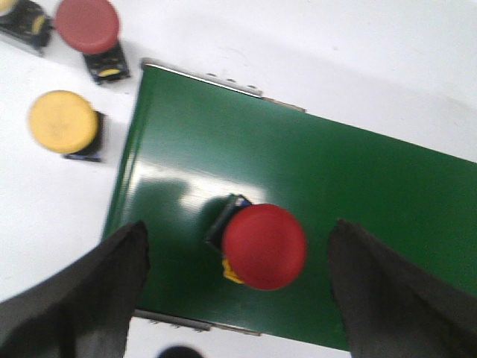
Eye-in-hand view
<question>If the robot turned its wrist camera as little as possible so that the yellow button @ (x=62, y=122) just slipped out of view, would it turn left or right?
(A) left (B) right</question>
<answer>B</answer>
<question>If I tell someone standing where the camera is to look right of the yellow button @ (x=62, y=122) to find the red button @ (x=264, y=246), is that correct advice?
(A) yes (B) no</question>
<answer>A</answer>
